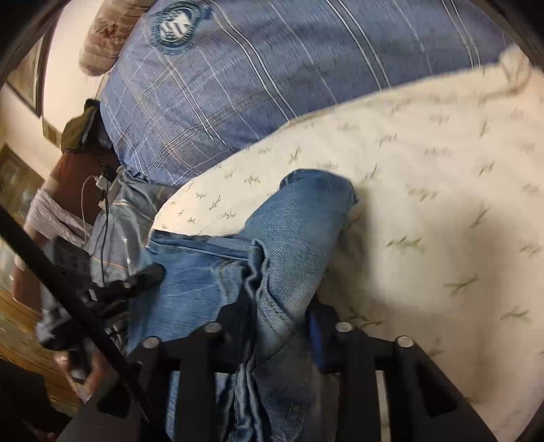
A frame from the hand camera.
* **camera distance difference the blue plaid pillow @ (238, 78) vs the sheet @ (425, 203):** 15cm
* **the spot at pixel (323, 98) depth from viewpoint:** 26cm
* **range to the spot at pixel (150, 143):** 46cm
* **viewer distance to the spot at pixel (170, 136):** 42cm
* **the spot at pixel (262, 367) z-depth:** 9cm
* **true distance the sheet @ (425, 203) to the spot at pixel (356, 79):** 21cm
